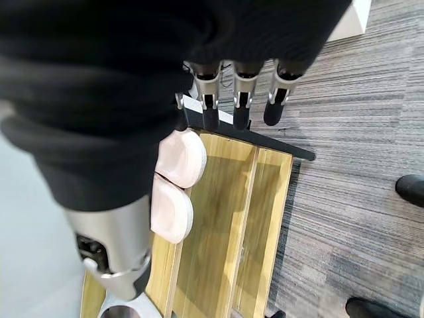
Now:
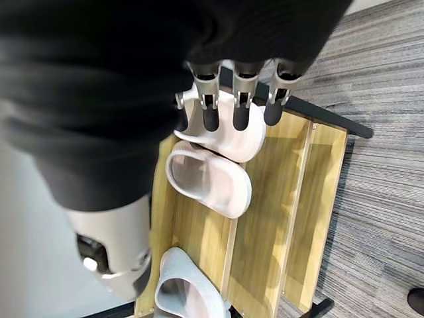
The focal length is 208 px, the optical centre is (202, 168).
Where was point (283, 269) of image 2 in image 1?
[232, 286]
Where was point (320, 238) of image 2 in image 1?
[270, 253]
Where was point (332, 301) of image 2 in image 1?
[284, 313]
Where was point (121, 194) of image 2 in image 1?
on the gripper
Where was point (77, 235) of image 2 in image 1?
on the gripper
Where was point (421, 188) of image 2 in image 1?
[353, 207]
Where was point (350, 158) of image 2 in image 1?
[297, 178]
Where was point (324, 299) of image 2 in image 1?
[277, 312]
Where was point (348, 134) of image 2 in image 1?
[293, 157]
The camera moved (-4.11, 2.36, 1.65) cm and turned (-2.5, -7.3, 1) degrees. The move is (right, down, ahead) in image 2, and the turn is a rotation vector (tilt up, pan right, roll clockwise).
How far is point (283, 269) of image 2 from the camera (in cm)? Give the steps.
In image 1: (232, 286)
Lens distortion: small
Corrected for the turn = (232, 286) rotated by (2.5, 7.3, -1) degrees = (261, 277)
Parallax in x = 261 - 283 = -22 px
Pixels from centre = 261 - 202 = 59 px
Depth = (focal length * move right - pixels from centre * move ahead) / parallax = (208 * (-4.11) - 59 * 1.65) / (-22) = (-854.88 - 97.35) / (-22) = -952.23 / (-22) = 43.3 cm
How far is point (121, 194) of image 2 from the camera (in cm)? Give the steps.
In image 1: it moves with the camera, so can't triangulate
Depth by eye ~ 5.2 cm
